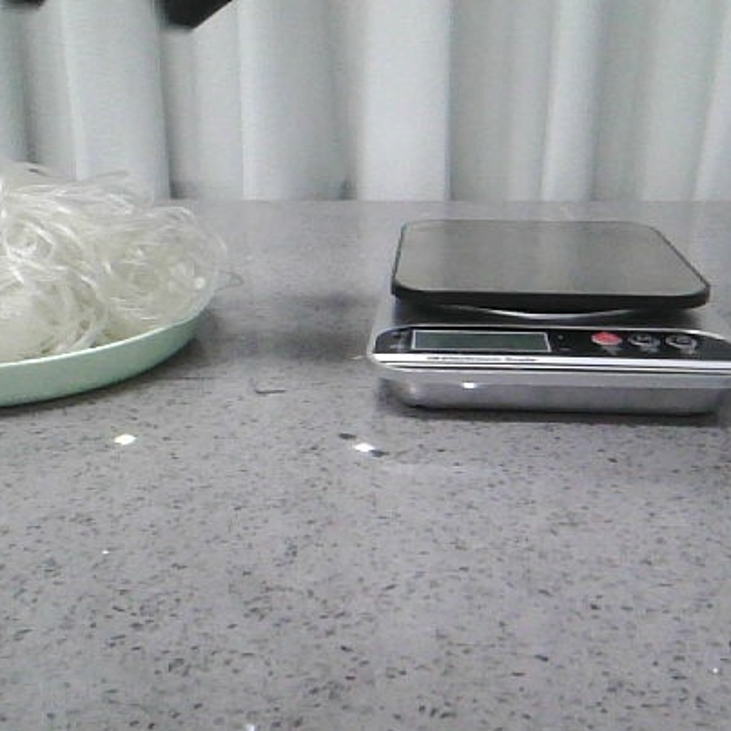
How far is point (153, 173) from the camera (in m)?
0.766
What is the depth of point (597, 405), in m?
0.333
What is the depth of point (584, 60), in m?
0.721
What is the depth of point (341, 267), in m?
0.862
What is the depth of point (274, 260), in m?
0.781
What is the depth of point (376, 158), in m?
0.769
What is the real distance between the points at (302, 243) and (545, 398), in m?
0.504
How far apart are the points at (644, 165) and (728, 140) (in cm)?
9.3
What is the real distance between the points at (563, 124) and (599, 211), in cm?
10.5
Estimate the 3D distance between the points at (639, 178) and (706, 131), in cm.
8.6
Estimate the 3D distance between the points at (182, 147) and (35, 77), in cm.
14.0
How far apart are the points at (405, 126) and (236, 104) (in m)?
0.157
